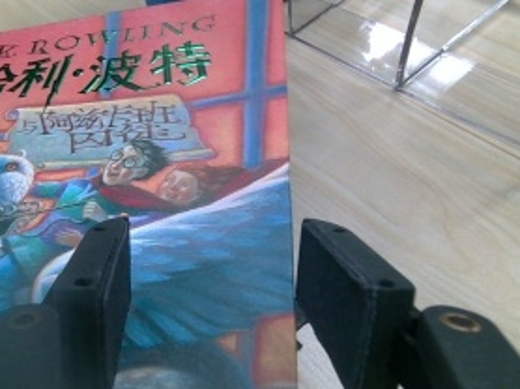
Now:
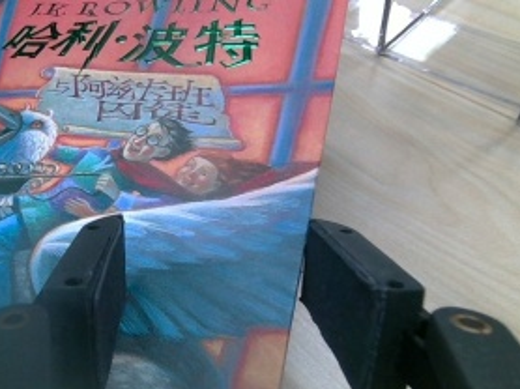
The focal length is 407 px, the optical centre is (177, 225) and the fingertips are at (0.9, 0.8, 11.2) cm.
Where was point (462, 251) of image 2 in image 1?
[476, 300]
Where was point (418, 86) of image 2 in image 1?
[435, 126]
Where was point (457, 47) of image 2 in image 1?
[475, 87]
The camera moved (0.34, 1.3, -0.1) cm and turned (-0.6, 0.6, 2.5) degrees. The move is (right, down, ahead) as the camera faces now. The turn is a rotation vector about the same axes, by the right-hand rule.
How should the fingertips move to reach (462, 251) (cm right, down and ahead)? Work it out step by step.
Same point in image 1: (476, 300)
Lens distortion: small
With the camera's turn undone = (476, 300) rotated by (0.6, -0.6, -2.5) degrees = (472, 282)
Parallax in y = 282 - 251 = 31 px
Pixels from centre = 282 - 225 = 57 px
Depth = (focal length * move down - pixels from centre * move ahead) / parallax = (407 * 1.3 - 57 * (-0.1)) / 31 = (529.1 - (-5.7)) / 31 = 534.8 / 31 = 17.3 cm
Right of the camera = (x - centre x) * depth / focal length = (462 - 177) * 17.3 / 407 = 12.1 cm
Down from the camera = (y - centre y) * depth / focal length = (251 - 225) * 17.3 / 407 = 1.1 cm
From the fingertips = (right, down, depth) - fingertips = (12.1, 1.1, 17.3) - (0.9, 0.8, 11.2) = (11.2, 0.3, 6.1) cm
Is that point where the fingertips would close? no
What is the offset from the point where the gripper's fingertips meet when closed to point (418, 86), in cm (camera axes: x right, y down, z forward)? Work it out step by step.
Same point in image 1: (435, 126)
Lens distortion: small
With the camera's turn undone = (435, 126) rotated by (0.6, -0.6, -2.5) degrees = (425, 111)
Parallax in y = 111 - 86 = 25 px
Pixels from centre = 111 - 225 = -114 px
Depth = (focal length * move down - pixels from centre * move ahead) / parallax = (407 * 1.3 - (-114) * (-0.1)) / 25 = (529.1 - 11.4) / 25 = 517.7 / 25 = 20.7 cm
Right of the camera = (x - centre x) * depth / focal length = (418 - 177) * 20.7 / 407 = 12.3 cm
Down from the camera = (y - centre y) * depth / focal length = (86 - 225) * 20.7 / 407 = -7.1 cm
From the fingertips = (right, down, depth) - fingertips = (12.3, -7.1, 20.7) - (0.9, 0.8, 11.2) = (11.4, -7.9, 9.5) cm
Is that point where the fingertips would close? no
